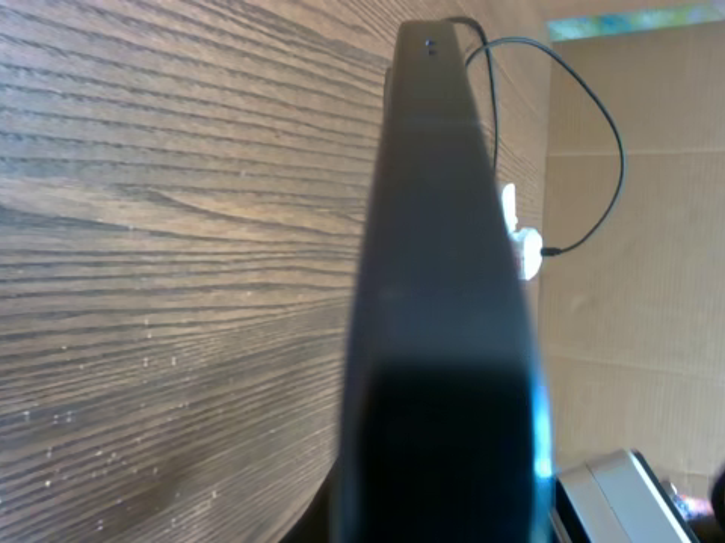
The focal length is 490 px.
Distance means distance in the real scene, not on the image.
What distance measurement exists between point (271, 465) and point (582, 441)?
80.4 centimetres

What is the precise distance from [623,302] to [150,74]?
862 mm

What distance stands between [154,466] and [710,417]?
90.2 centimetres

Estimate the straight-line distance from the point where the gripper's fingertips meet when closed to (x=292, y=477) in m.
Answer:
0.20

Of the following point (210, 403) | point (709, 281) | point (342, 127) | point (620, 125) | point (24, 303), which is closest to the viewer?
point (24, 303)

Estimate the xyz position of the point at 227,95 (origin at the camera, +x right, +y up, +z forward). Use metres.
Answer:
(-0.059, 0.077, 0.218)

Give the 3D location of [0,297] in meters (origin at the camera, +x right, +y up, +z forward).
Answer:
(-0.105, -0.008, 0.149)

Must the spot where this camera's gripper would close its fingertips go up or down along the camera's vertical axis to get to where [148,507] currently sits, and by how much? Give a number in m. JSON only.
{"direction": "down", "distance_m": 0.058}

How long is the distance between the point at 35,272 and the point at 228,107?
0.343 feet

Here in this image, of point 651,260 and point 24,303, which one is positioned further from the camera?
point 651,260

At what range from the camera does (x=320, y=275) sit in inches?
11.28

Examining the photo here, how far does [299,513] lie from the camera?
28.1 centimetres

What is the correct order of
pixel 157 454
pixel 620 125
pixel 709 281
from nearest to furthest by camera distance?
1. pixel 157 454
2. pixel 709 281
3. pixel 620 125

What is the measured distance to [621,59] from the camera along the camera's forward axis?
837mm

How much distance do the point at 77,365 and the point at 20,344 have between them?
0.02 meters

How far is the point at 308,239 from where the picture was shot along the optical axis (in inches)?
10.79

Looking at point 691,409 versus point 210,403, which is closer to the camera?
point 210,403

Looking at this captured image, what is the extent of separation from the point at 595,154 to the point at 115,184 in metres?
0.88

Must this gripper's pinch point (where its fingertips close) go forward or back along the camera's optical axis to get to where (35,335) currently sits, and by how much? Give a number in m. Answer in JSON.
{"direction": "forward", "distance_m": 0.062}

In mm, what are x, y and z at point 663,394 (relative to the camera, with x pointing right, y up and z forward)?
(524, -214, 814)

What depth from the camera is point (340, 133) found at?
0.29 m

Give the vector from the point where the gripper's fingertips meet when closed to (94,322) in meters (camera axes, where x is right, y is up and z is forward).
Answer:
(-0.096, 0.017, 0.077)

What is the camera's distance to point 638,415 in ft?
2.74

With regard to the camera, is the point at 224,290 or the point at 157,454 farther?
the point at 224,290

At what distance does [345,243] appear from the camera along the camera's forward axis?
0.31 meters

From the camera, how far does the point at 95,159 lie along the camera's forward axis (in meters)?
0.17

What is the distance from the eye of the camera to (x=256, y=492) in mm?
248
